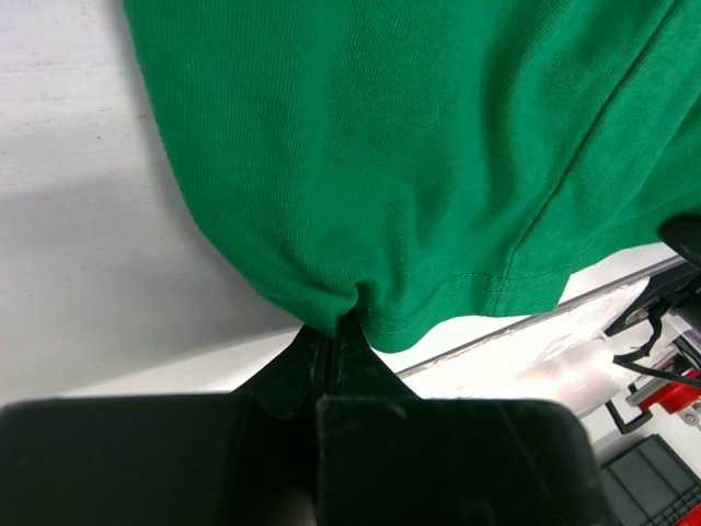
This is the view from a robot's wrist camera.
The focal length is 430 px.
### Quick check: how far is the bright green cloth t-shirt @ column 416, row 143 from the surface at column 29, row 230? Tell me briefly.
Around 82 millimetres, point to point.

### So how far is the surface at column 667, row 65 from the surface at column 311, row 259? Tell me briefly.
About 96 millimetres, straight-line.

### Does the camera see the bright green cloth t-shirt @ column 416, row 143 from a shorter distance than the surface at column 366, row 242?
yes

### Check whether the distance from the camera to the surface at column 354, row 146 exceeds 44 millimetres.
yes

